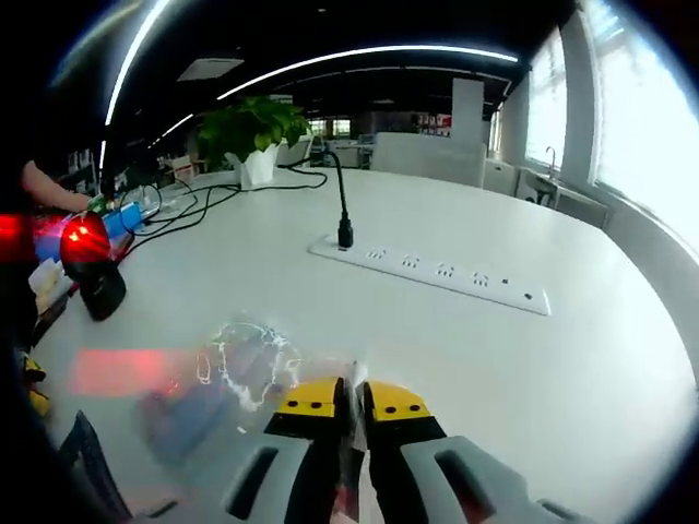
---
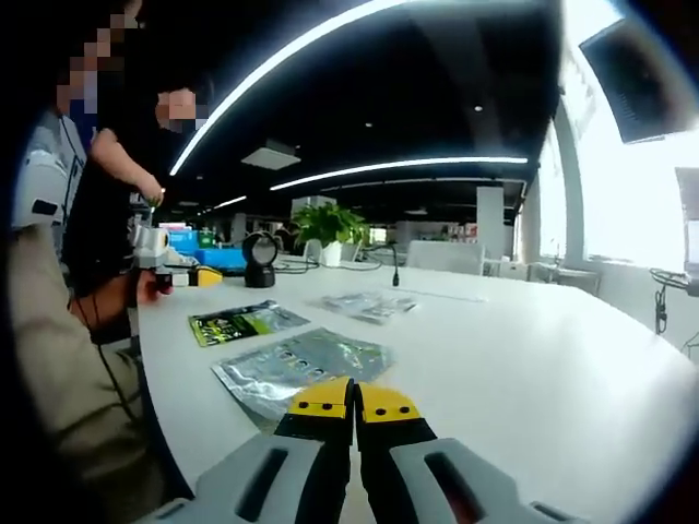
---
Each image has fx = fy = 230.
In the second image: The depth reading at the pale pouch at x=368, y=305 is 0.399 meters.
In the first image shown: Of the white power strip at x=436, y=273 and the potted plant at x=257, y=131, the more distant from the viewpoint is the potted plant.
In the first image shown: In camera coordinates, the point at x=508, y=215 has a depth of 0.438 meters.
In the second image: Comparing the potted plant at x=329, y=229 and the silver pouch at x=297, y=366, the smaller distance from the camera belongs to the silver pouch.
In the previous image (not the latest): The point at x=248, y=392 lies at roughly 0.122 meters from the camera.
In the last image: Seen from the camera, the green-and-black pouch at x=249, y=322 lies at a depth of 0.279 meters.
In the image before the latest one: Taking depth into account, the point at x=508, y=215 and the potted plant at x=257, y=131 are 0.674 meters apart.
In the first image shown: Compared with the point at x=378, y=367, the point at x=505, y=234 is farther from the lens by 0.200 meters.
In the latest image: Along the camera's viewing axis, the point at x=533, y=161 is 3.015 meters out.
